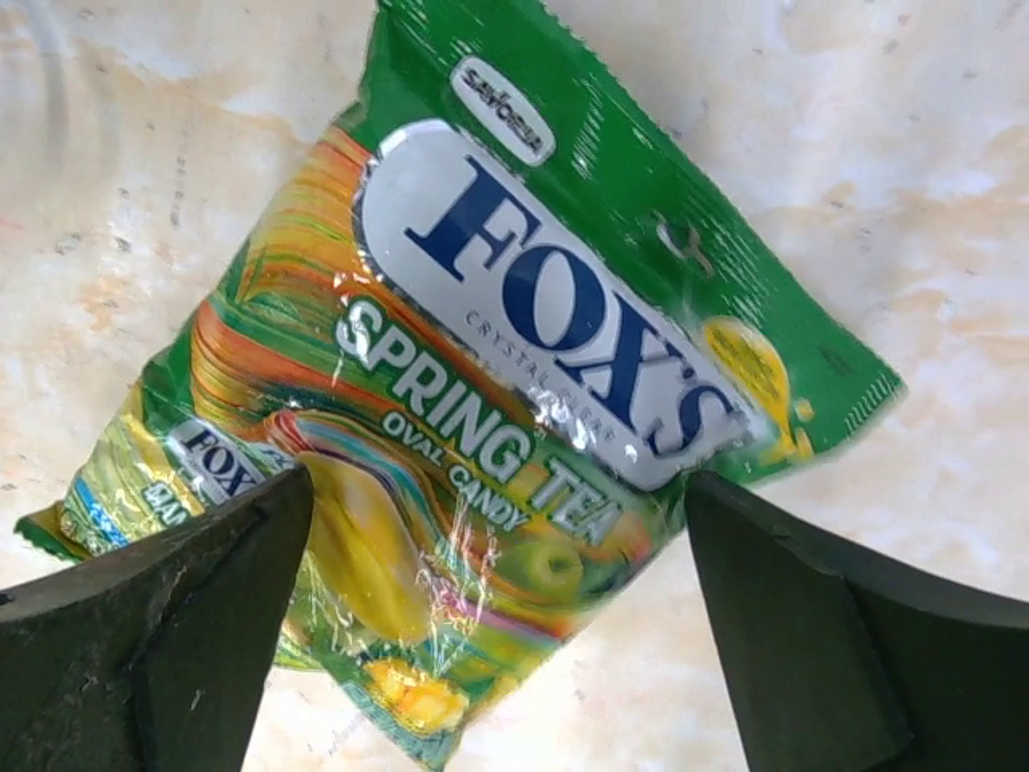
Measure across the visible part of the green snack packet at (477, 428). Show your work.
Real size ≈ 14.6 cm
Endpoints: (310, 669), (675, 145)
Size in the image = √((675 - 310)² + (669 - 145)²) = 639 px
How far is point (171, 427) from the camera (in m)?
0.136
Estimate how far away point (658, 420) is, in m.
0.130
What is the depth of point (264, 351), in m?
0.125
